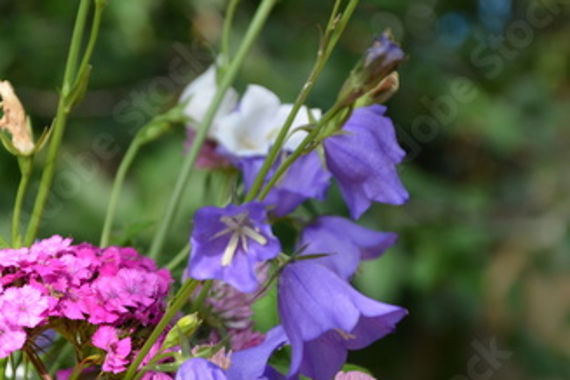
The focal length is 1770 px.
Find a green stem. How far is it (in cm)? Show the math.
Position in the image: (119, 187)
Endpoints: (101, 246), (138, 133)
Size in the image = sqrt((138 - 101)**2 + (246 - 133)**2) = 119 px
Real size ~ 3.8 cm
Distance = focal length * real size / size in the image = 1770 * 3.8 / 119 = 56.5 cm
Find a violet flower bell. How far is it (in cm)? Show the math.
Position in the image: (328, 319)
Endpoints: (279, 276), (363, 347)
Size in the image = sqrt((363 - 279)**2 + (347 - 276)**2) = 110 px
Real size ~ 3.0 cm
Distance = focal length * real size / size in the image = 1770 * 3.0 / 110 = 48.3 cm
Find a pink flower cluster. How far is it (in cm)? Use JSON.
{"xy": [60, 293], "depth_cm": 46.6}
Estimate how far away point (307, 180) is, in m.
0.530
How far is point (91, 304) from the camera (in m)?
0.467
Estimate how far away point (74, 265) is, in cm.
47.1
